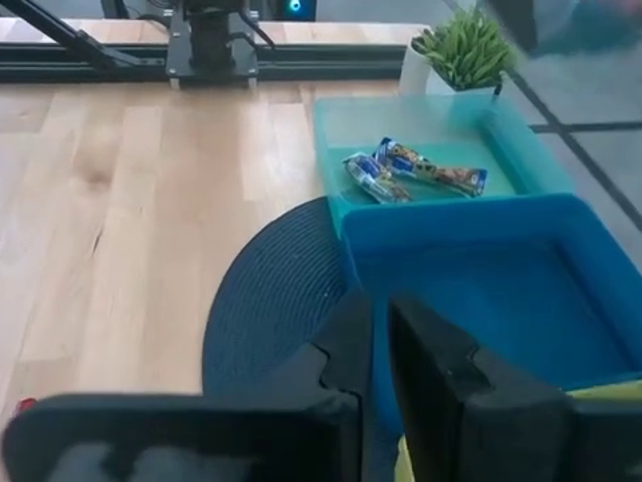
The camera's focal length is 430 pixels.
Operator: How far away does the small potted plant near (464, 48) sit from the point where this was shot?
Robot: 52.8 cm
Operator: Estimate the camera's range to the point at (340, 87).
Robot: 67.6 cm
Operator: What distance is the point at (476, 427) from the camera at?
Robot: 5.4 cm
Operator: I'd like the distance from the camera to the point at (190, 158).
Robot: 53.8 cm
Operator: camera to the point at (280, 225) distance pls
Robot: 47.6 cm
